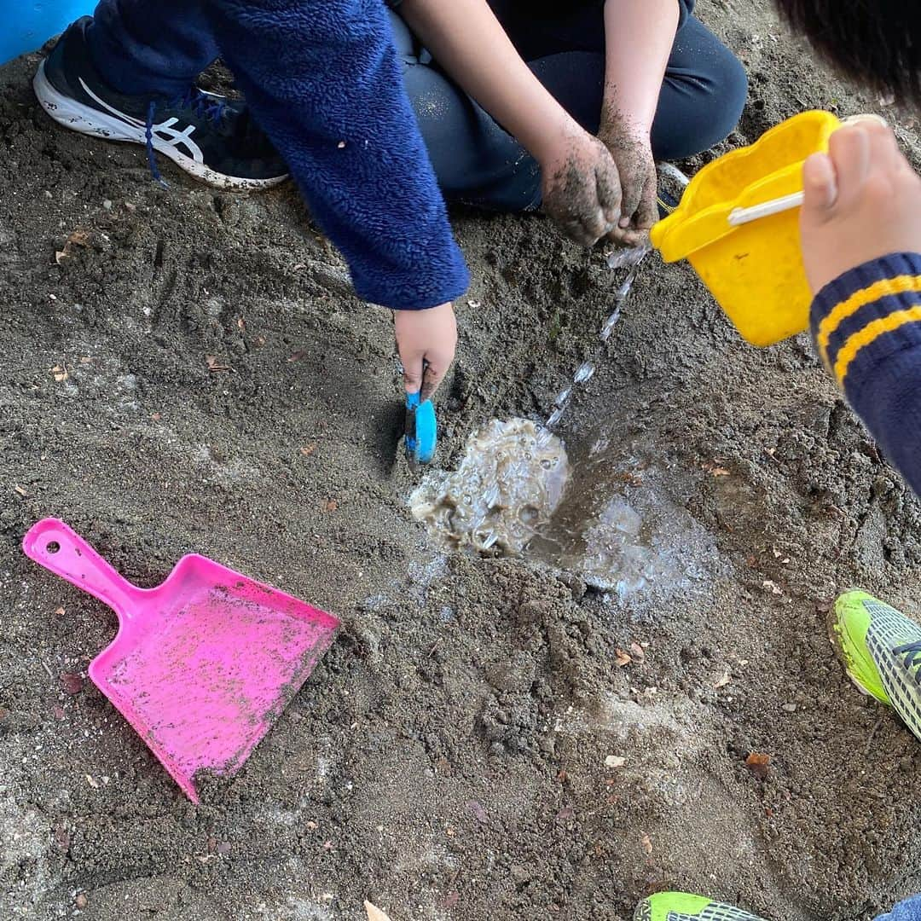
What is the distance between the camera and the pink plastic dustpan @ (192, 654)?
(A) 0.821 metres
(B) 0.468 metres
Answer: (A)
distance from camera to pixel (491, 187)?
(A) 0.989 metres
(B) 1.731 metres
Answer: (A)
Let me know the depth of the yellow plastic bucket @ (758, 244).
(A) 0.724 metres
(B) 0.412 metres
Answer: (A)
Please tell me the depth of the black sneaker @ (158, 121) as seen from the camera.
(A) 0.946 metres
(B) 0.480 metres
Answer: (A)
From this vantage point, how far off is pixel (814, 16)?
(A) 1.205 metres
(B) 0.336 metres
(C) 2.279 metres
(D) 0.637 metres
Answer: (D)
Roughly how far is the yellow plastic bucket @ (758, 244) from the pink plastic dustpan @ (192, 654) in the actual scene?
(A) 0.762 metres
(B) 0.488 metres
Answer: (B)
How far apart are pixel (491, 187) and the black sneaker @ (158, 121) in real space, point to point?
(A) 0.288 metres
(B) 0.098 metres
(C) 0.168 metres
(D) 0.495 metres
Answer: (A)
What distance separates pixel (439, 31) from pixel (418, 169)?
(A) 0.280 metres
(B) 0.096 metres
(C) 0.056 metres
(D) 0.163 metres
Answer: (D)
